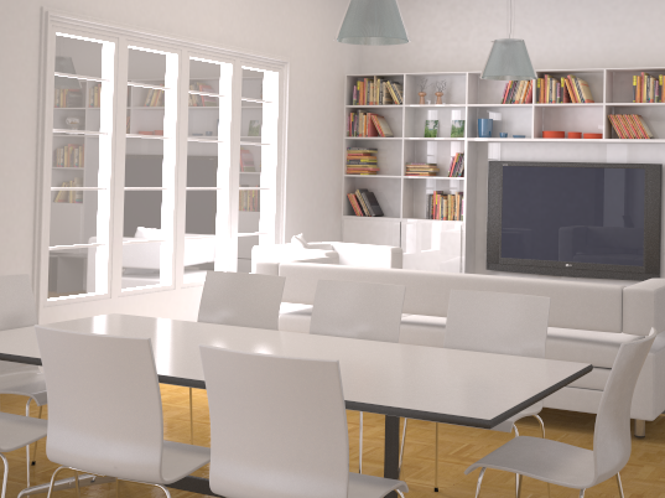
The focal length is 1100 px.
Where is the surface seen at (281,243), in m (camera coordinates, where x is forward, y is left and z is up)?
(10.27, 0.47, 0.06)

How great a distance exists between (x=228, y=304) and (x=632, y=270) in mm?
5614

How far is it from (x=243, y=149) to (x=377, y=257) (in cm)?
153

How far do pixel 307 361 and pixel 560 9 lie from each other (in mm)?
8199

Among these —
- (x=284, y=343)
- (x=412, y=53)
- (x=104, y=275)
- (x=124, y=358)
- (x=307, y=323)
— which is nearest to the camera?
(x=124, y=358)

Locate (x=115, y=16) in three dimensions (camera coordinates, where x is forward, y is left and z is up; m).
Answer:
(7.94, 1.60, 1.71)

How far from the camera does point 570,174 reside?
1045cm

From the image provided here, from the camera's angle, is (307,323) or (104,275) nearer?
(307,323)

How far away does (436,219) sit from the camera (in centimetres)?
1094

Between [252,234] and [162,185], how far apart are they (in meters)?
1.42

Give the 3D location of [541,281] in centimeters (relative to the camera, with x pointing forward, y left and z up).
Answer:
(651, -122, -19)

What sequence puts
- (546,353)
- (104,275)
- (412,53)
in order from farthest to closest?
(412,53) > (104,275) > (546,353)

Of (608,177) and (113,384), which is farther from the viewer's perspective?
(608,177)

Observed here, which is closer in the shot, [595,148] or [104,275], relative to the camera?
[104,275]

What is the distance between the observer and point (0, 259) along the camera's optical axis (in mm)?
7092

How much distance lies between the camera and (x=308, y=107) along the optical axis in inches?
418

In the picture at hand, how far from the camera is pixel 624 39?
1031cm

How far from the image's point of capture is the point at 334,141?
36.6ft

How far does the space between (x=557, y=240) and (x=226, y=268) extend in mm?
3247

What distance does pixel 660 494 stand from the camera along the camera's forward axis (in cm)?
527

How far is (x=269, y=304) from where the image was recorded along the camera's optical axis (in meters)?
5.58

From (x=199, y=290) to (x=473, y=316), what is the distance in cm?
441

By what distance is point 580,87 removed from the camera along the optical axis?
10196 mm
